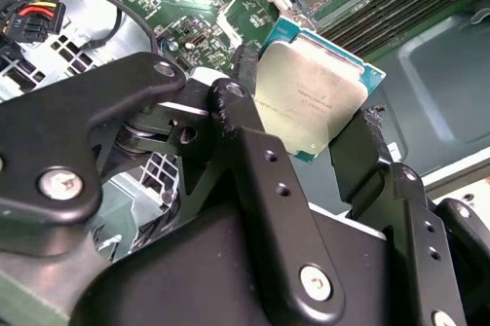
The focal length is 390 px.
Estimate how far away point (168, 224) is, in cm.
34.1
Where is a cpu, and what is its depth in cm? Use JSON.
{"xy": [313, 100], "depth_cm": 14.5}
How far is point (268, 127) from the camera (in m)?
0.153
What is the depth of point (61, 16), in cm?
27.8
